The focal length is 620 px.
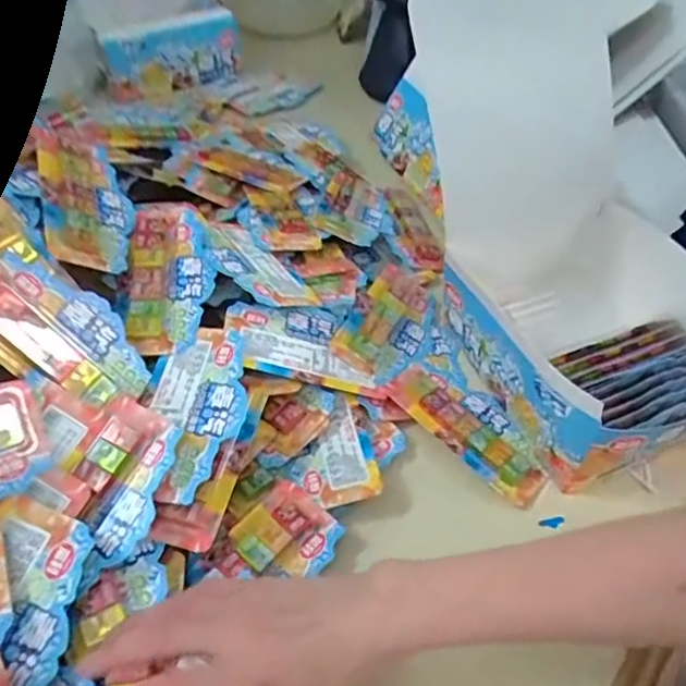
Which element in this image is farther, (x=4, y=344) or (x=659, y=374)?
(x=659, y=374)

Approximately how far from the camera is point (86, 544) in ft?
1.250

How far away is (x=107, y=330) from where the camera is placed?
1.502ft

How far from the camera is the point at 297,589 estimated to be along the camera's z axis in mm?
353

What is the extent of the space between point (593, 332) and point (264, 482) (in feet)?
1.162

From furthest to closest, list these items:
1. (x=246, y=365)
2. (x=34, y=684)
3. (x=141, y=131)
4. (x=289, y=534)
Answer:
(x=141, y=131) → (x=246, y=365) → (x=289, y=534) → (x=34, y=684)

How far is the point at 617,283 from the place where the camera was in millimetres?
576

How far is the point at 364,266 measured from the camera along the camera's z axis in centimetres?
67.2

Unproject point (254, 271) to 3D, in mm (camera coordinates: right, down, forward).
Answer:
(-78, -63, 541)

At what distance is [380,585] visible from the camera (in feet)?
1.153

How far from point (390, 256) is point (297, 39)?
0.789 m

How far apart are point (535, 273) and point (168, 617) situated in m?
0.445

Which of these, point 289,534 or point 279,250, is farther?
point 279,250

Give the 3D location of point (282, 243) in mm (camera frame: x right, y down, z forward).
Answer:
(-58, -96, 594)

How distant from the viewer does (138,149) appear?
735 millimetres

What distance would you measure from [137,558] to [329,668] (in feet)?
0.513

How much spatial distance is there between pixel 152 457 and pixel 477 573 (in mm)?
226

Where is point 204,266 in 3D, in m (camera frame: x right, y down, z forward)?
(-0.120, -0.066, 0.533)

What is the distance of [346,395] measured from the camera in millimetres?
521

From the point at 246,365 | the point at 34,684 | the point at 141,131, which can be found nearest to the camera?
the point at 34,684

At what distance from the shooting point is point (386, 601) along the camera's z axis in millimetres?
342

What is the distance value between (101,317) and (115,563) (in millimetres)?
175

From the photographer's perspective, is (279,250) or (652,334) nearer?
(652,334)
